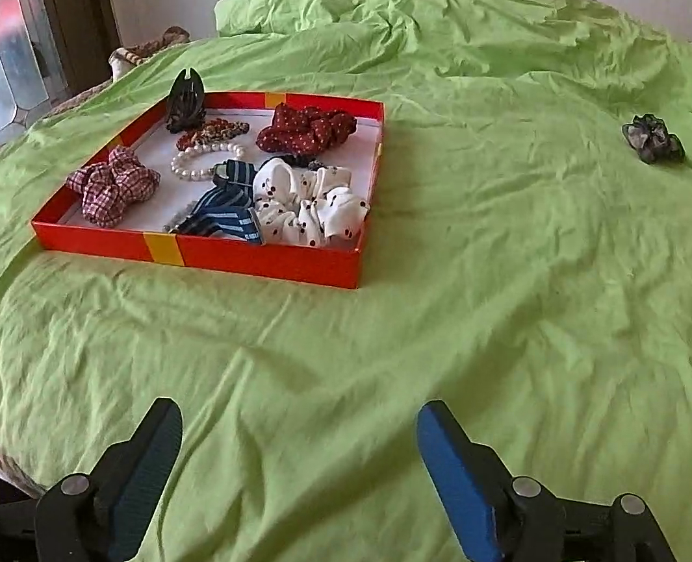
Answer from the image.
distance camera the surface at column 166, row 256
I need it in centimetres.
24.8cm

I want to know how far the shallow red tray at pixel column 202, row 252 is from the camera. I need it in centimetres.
24.2cm

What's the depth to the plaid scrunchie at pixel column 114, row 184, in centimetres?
28.6cm

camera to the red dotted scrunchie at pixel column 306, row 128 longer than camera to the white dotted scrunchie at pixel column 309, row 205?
Yes

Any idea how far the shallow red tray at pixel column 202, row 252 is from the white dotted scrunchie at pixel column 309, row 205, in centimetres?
7.5cm

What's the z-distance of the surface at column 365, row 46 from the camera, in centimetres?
57.1cm

